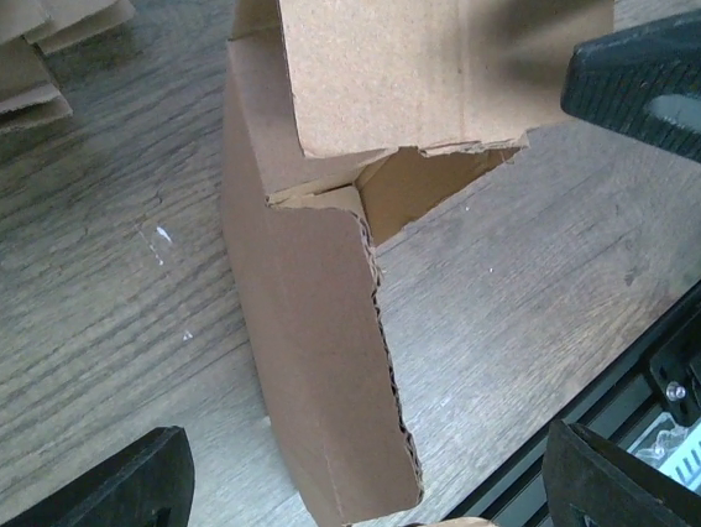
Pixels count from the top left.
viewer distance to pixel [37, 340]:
27.3 cm
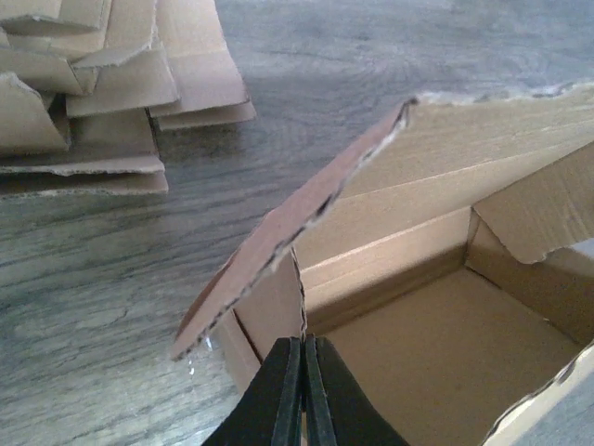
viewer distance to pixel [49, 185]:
14.1 cm
